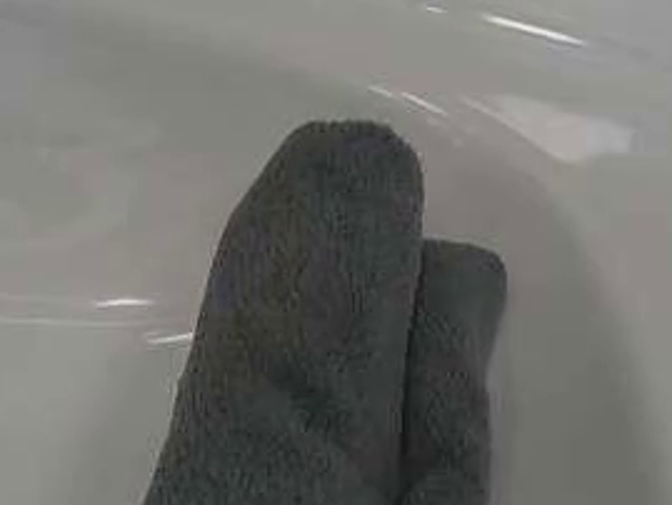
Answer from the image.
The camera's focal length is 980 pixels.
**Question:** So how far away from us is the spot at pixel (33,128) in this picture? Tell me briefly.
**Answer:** Maybe 29.3 cm.

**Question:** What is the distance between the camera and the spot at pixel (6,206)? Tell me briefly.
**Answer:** 30.3 cm, roughly.

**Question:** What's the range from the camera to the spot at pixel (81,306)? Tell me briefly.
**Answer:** It's 30.8 cm away.

